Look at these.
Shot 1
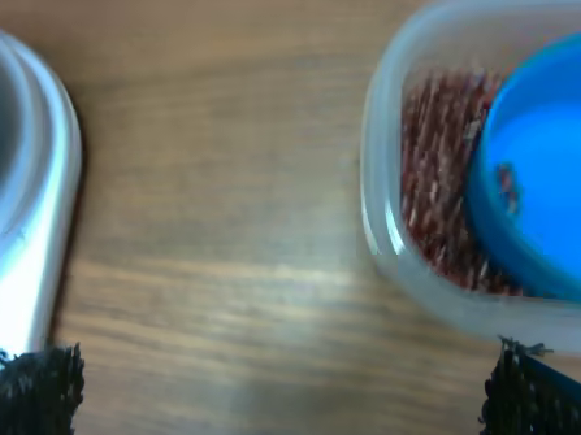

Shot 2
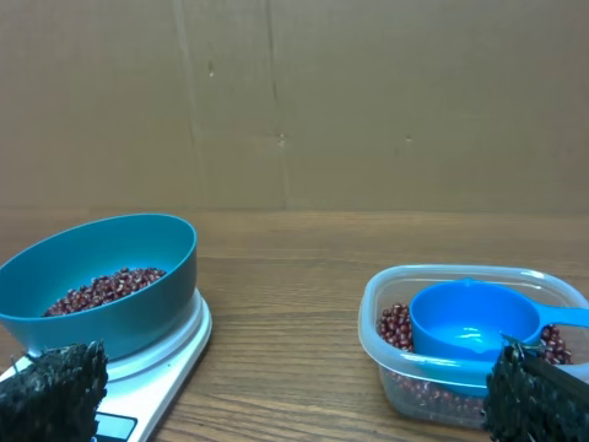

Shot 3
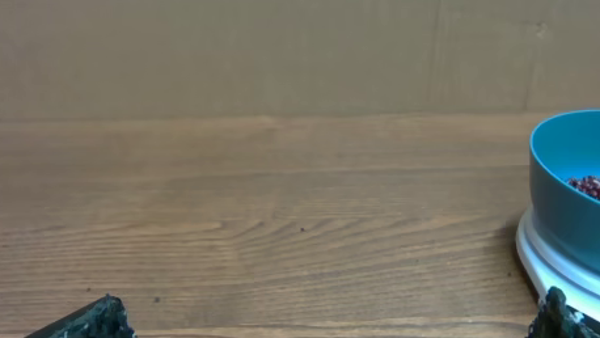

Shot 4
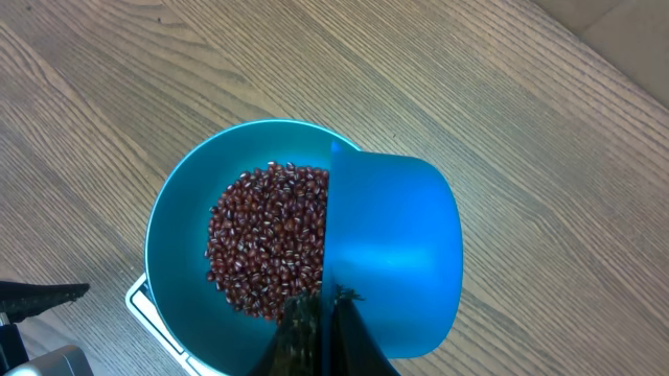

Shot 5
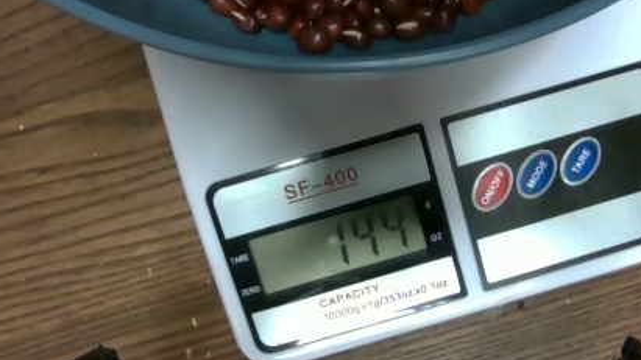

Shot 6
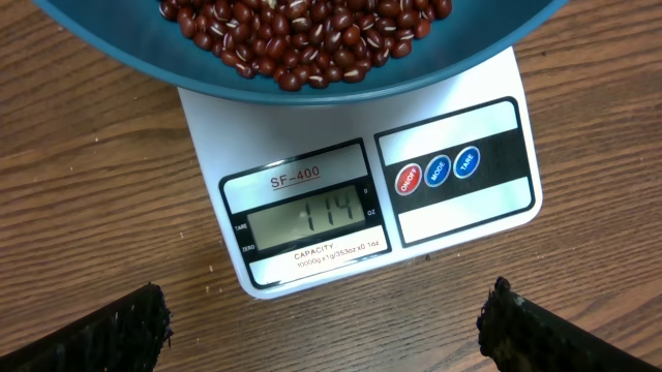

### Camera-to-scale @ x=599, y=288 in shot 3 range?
0.261 m.

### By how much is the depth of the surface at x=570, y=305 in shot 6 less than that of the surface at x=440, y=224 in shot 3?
0.201 m.

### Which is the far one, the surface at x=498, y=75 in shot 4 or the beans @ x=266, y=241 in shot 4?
The surface at x=498, y=75 in shot 4.

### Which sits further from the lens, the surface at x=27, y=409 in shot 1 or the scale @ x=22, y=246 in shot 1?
The scale @ x=22, y=246 in shot 1.

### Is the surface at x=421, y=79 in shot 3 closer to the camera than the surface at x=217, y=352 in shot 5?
Nope.

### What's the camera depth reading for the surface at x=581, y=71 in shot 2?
0.485 m.

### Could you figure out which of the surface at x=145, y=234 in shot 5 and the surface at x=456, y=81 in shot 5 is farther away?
The surface at x=145, y=234 in shot 5.

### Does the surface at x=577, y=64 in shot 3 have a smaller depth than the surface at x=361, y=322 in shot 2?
Nope.

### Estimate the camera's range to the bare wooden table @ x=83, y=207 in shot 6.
0.170 m.

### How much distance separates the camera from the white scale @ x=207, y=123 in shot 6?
0.150 m.

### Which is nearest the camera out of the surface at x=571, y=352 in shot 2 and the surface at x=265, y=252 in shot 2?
The surface at x=571, y=352 in shot 2.

